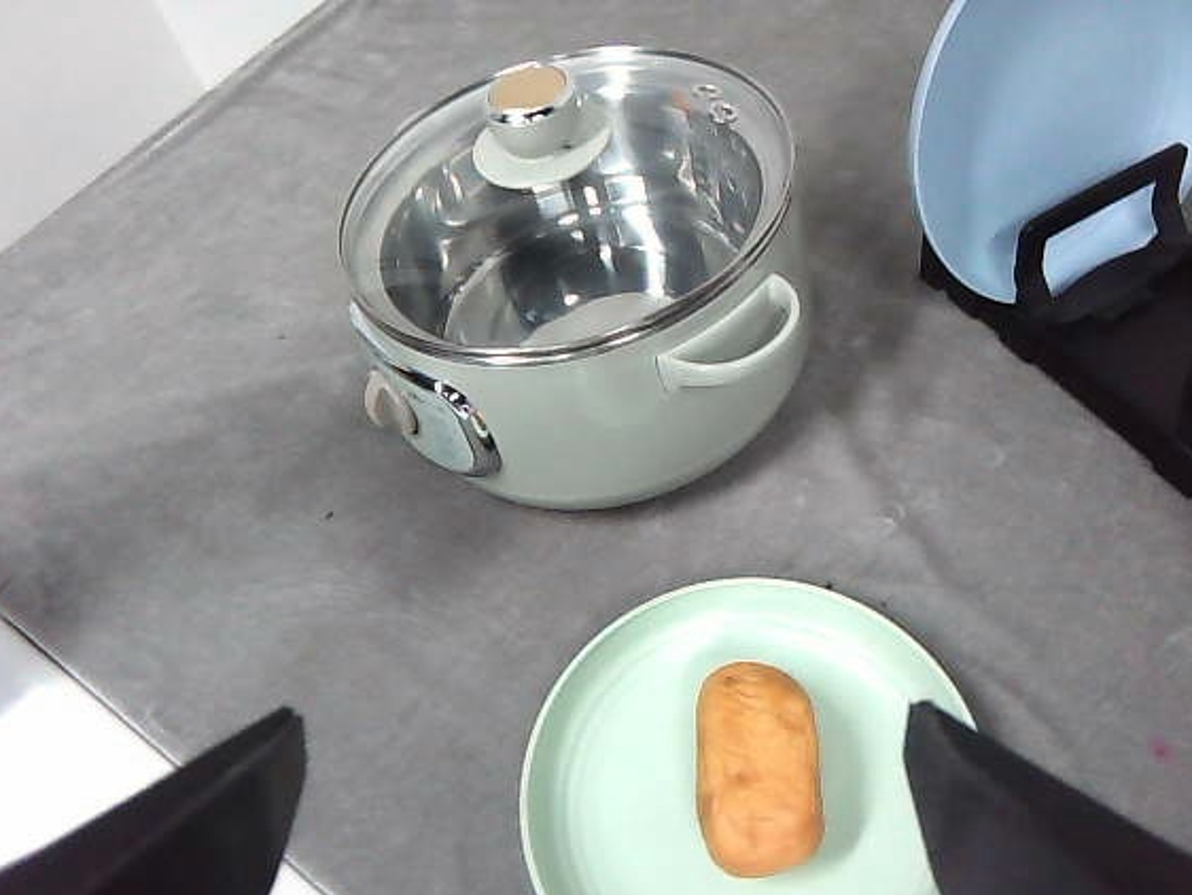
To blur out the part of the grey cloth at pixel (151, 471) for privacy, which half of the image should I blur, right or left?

left

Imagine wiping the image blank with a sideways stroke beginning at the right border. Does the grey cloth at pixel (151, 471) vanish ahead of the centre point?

no

